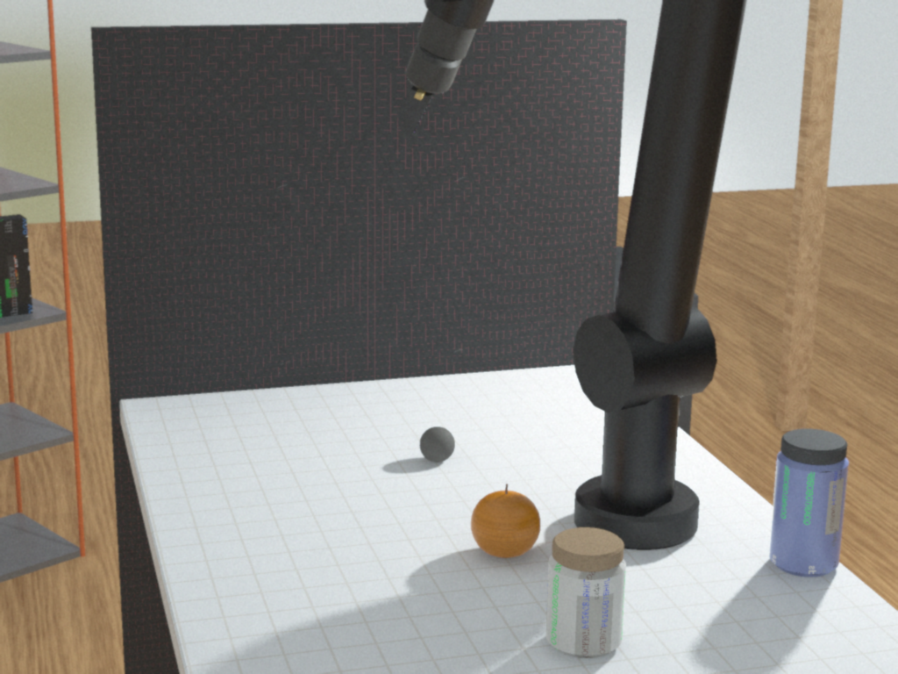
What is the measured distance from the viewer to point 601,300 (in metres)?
2.066

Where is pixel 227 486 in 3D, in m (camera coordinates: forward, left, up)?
(1.671, 0.235, -0.159)

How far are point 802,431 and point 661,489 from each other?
0.150 m

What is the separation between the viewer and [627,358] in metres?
1.475

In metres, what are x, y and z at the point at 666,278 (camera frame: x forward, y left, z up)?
(1.462, -0.201, 0.054)

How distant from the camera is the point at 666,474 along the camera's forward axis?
1.543m

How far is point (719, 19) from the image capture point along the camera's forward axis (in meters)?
1.362

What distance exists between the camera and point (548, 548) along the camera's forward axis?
1535 millimetres

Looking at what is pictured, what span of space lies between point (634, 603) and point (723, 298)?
3559 mm

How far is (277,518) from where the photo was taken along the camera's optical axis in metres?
1.594

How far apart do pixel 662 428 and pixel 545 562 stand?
172 millimetres

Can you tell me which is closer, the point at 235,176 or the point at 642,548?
the point at 642,548

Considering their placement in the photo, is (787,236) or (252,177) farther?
(787,236)

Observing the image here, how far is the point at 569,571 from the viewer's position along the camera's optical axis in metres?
1.305

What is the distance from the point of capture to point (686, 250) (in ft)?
4.771

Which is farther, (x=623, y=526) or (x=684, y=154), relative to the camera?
(x=623, y=526)

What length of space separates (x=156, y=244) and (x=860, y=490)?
2.039m
